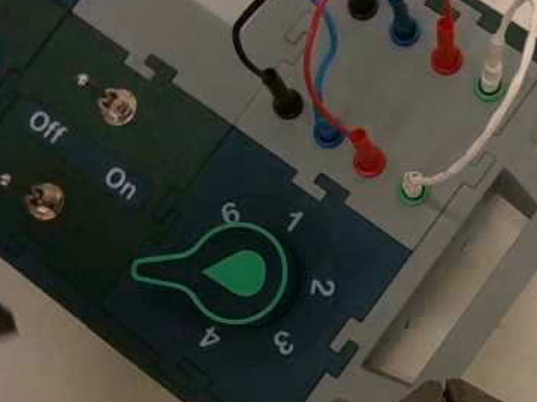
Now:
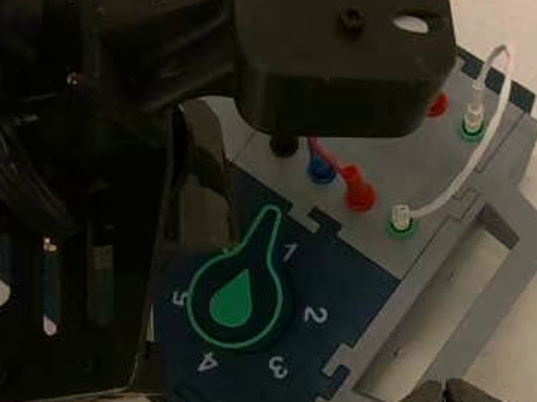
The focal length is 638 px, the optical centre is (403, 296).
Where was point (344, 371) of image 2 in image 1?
[353, 347]
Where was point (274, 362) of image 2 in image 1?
[279, 337]
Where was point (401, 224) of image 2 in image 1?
[413, 192]
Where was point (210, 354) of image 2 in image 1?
[212, 329]
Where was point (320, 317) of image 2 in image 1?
[328, 290]
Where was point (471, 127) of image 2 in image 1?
[489, 87]
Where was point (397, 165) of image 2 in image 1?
[408, 127]
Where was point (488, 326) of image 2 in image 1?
[505, 301]
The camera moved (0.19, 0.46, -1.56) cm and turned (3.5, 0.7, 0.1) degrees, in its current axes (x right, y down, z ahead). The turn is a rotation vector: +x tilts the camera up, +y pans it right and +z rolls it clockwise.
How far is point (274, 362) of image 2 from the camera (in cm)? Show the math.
Match in image 1: (279, 337)
Lens distortion: small
With the camera's turn undone = (279, 337) rotated by (-3.5, -0.7, -0.1) degrees = (270, 377)
Shift in y = 377 - 362 = 15 px
Pixels from centre = 377 - 296 = 81 px
Depth = (focal length * move down - pixels from centre * move ahead) / shift = (638 * 0.46 - 81 * (-1.56)) / 15 = (293.48 - (-126.36)) / 15 = 419.84 / 15 = 28.0 cm
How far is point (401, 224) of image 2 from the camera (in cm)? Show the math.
Match in image 1: (413, 192)
Lens distortion: small
With the camera's turn undone = (413, 192) rotated by (-3.5, -0.7, -0.1) degrees = (405, 232)
Shift in y = 232 - 224 = 8 px, too small to triangulate
Depth ~ 28.3 cm
